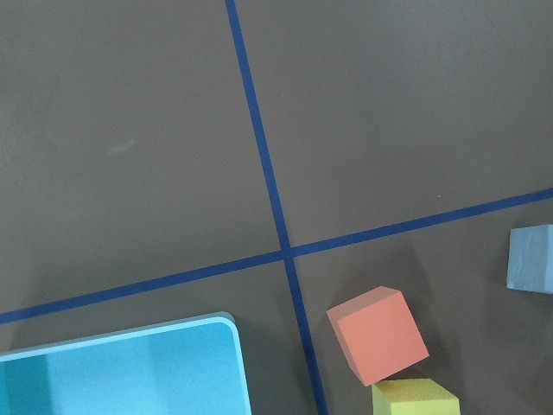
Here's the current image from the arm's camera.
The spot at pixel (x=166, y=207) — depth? 40.7 centimeters
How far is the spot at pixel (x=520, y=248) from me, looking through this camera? 40.0 centimeters
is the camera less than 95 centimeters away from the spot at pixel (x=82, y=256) Yes
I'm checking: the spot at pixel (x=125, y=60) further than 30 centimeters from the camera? Yes
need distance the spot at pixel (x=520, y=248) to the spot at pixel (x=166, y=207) 35.8 centimeters
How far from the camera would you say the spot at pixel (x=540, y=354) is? 41.0 centimeters
